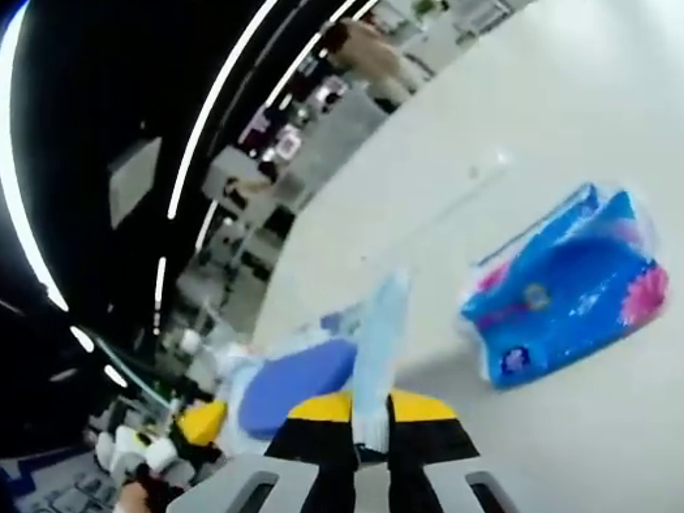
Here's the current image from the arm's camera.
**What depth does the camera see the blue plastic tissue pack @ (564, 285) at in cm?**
12.6 cm

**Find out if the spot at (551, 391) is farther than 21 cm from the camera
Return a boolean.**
false

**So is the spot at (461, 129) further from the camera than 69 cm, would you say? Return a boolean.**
false

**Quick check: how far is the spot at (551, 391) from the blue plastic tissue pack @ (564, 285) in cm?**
6.4 cm

